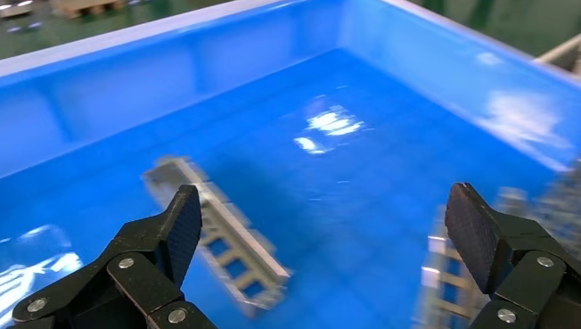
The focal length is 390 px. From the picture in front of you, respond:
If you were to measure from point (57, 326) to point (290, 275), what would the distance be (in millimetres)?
182

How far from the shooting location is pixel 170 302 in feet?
0.292

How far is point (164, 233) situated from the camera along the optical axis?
0.121 metres

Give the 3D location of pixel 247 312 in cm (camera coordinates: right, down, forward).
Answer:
(-2.7, 9.3, 24.1)

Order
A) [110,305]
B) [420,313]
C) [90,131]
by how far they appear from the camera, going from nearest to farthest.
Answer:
1. [110,305]
2. [420,313]
3. [90,131]

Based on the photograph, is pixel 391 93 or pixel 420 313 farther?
pixel 391 93

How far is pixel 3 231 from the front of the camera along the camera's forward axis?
0.284 meters

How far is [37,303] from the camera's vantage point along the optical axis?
0.303 ft

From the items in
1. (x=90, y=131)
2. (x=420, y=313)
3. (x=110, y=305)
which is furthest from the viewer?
(x=90, y=131)

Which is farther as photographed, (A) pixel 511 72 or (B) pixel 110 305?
(A) pixel 511 72

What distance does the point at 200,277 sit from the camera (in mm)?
258

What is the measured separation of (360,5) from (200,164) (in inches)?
9.56

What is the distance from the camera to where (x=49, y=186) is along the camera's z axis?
315 mm

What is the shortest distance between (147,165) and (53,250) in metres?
0.096

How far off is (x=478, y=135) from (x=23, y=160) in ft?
1.305

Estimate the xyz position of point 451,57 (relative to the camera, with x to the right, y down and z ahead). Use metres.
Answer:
(0.149, -0.099, 0.357)

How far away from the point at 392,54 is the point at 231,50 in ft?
0.552

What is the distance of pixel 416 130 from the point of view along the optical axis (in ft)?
1.189

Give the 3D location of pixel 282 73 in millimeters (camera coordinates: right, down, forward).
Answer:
(-9, -100, 430)

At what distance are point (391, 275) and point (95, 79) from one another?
0.906 feet

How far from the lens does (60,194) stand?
1.014ft

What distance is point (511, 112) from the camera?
1.092ft

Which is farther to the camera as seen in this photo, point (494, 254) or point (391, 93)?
point (391, 93)
